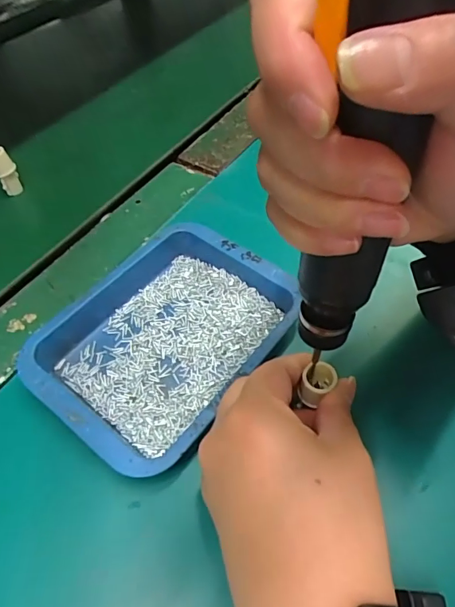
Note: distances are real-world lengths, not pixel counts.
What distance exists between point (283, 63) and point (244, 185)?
0.271 m

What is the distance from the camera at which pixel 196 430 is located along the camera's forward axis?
23.9 cm

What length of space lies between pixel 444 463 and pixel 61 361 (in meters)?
0.239

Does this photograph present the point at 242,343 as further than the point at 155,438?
Yes

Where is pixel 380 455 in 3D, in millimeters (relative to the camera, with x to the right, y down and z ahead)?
(88, 87, 255)

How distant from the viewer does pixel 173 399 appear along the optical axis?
0.269 m

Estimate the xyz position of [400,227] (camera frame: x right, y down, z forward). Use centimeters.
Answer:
(5.3, -2.3, 13.3)

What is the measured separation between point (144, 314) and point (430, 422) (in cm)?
19.4

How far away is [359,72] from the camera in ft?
0.321

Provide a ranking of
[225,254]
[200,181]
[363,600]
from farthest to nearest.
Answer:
[200,181] > [225,254] > [363,600]

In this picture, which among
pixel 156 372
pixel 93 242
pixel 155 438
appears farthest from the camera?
pixel 93 242

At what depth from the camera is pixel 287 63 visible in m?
0.110

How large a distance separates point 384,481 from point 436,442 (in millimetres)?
41

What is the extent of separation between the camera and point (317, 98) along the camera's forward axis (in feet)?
0.361

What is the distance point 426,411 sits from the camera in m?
0.269

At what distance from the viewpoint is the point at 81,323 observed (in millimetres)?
298

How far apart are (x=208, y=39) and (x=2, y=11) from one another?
311mm

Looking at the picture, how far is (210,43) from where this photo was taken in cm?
58.8

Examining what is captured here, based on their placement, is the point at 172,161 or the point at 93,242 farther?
the point at 172,161

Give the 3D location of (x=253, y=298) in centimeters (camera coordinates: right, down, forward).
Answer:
(1.8, -0.3, 30.6)

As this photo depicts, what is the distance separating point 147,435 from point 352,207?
17.9cm

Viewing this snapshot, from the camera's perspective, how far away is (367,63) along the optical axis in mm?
98

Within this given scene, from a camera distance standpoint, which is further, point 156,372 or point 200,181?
point 200,181
